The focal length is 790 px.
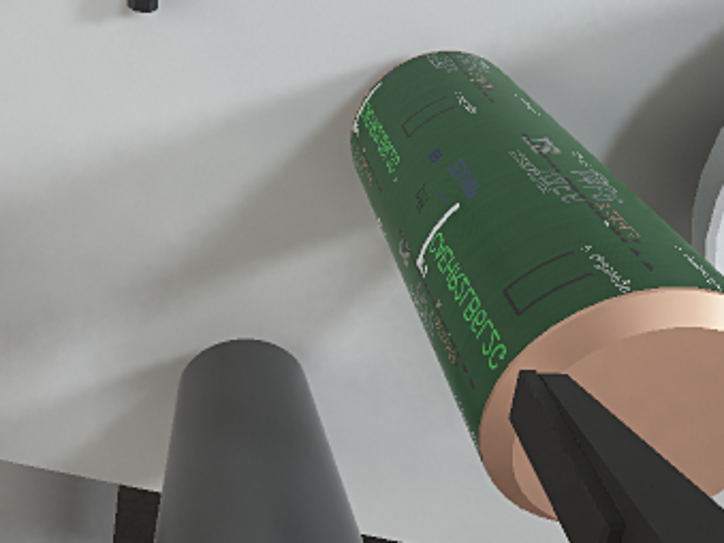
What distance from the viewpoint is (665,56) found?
0.256 m

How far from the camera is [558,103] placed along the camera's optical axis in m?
0.257

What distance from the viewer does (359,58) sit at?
0.236 meters

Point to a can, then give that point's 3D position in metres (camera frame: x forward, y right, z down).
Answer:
[558, 278], at (0.140, 0.032, 0.001)

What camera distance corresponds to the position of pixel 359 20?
9.05 inches

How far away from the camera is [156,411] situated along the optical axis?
0.967 feet

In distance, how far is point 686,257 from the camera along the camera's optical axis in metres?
0.144

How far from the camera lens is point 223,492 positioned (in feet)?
0.712

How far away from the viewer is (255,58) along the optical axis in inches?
9.03
